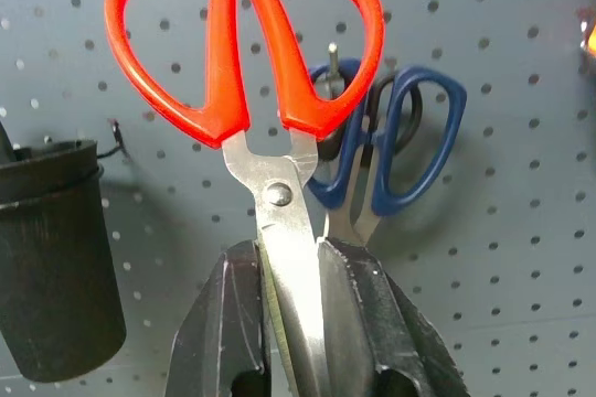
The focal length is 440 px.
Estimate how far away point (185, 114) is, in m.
0.117
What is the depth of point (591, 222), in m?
0.256
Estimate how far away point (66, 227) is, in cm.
21.5
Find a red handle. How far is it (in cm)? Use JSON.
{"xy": [211, 124], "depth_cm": 11.6}
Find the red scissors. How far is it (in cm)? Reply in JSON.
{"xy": [274, 179], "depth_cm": 11.0}
